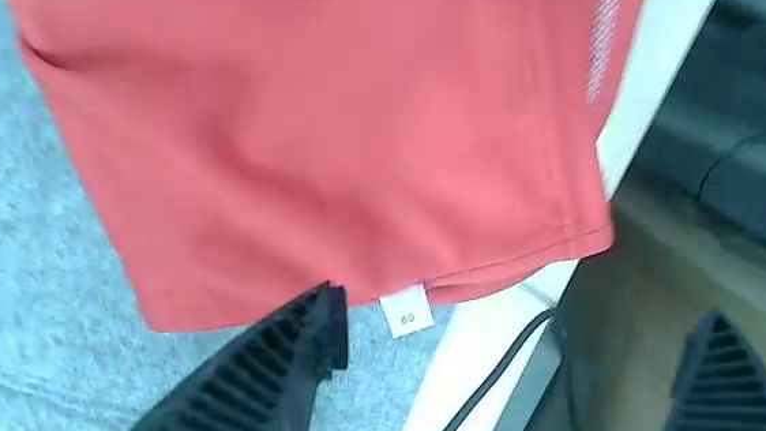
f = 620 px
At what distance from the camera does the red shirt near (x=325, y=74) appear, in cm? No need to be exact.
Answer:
approx. 21 centimetres
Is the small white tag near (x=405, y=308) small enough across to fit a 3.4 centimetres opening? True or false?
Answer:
true
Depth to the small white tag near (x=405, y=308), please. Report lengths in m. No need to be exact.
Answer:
approx. 0.24 metres
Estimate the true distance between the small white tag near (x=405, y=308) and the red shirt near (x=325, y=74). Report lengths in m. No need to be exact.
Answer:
approx. 0.09 metres
